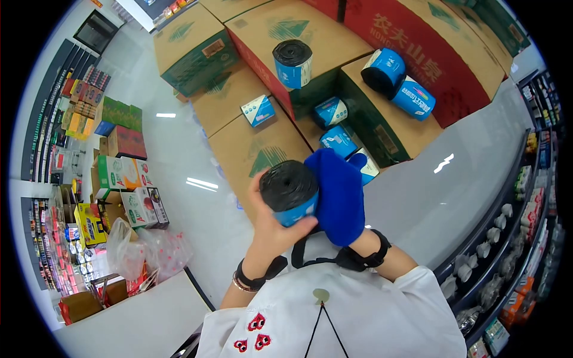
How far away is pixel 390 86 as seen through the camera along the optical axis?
296 millimetres

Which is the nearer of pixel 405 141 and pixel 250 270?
pixel 250 270

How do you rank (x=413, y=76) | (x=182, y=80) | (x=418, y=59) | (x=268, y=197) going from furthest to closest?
(x=182, y=80), (x=413, y=76), (x=418, y=59), (x=268, y=197)

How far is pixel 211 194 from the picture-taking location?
1.56 metres

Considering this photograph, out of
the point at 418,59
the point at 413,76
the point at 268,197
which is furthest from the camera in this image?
the point at 413,76

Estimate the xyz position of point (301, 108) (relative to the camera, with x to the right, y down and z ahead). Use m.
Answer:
(0.033, -0.208, 0.484)

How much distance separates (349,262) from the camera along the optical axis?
0.32m

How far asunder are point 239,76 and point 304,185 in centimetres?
56.6

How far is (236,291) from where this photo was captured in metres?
0.31

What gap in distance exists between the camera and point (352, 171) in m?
0.23

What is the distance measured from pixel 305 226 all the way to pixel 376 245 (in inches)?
5.53

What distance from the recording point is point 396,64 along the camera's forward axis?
0.27 meters

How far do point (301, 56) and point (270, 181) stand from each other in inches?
9.28

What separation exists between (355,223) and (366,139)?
319 mm

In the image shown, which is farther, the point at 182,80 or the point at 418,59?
the point at 182,80

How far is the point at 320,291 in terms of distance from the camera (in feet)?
0.88

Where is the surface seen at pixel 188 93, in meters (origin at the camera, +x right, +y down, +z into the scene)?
(-0.394, -0.346, 0.569)

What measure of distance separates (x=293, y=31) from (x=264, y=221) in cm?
47.8

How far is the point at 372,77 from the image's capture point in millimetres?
310

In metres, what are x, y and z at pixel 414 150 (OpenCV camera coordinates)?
(0.271, -0.071, 0.331)

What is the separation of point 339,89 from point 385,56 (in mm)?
175

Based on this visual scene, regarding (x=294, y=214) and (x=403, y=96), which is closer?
(x=294, y=214)

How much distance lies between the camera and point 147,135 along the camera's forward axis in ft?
5.59
